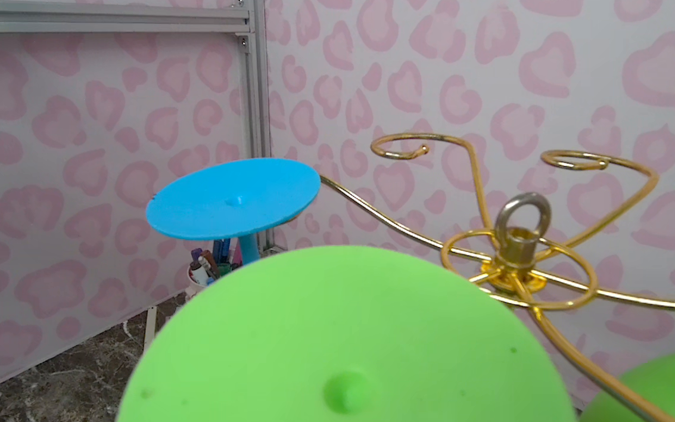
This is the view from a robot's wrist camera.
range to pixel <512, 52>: 481 mm
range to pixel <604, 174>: 448 mm
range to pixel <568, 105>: 456 mm
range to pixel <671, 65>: 393 mm
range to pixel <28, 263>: 556 mm
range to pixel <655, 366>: 178 mm
